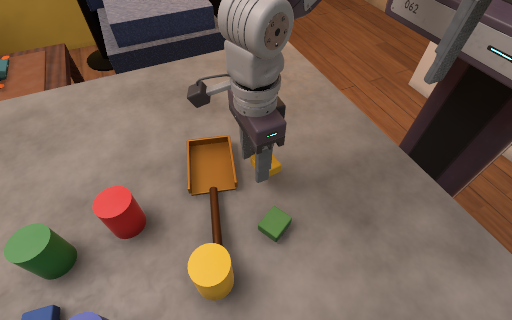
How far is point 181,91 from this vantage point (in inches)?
29.64

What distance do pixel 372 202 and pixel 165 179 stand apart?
0.418 meters

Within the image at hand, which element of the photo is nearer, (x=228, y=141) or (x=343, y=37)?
(x=228, y=141)

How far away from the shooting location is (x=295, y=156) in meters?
0.611

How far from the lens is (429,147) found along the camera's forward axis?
0.930m

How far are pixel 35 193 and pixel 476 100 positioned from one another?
107.8cm

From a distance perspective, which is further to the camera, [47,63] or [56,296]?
[47,63]

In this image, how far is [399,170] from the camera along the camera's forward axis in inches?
23.15

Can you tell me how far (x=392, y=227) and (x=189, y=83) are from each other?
616 millimetres

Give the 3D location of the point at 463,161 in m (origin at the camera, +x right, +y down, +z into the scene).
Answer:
(0.630, 0.005, 0.837)

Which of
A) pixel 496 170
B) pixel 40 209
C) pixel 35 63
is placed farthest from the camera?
pixel 496 170

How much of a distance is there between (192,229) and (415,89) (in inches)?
82.15

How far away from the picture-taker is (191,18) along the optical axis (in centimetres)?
145.0

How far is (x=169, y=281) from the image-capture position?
1.458 ft

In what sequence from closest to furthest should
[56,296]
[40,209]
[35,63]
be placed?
[56,296] < [40,209] < [35,63]

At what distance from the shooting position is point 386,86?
6.695 ft

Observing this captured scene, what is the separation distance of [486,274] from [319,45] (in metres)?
2.289

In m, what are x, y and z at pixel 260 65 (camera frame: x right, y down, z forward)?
(0.005, -0.111, 0.324)

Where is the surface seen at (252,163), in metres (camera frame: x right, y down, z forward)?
(-0.007, 0.007, 0.540)

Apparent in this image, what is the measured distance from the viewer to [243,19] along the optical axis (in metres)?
0.286

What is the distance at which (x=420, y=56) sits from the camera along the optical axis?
2.303m

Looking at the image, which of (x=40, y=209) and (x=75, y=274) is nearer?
(x=75, y=274)

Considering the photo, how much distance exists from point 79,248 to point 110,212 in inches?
4.50
